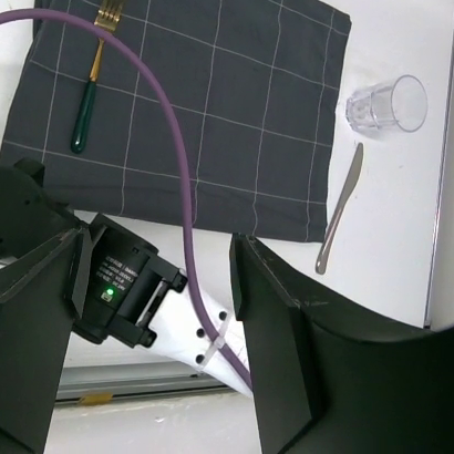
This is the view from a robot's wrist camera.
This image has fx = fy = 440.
**Question:** how far till the fingertips are even with the gold fork at (112, 6)
(Unit: inches) Leave out the unit.
**Answer:** 15.8

**Question:** Test item: indicate whether the gold fork at (112, 6) is located left or right of the gripper.
**Answer:** left

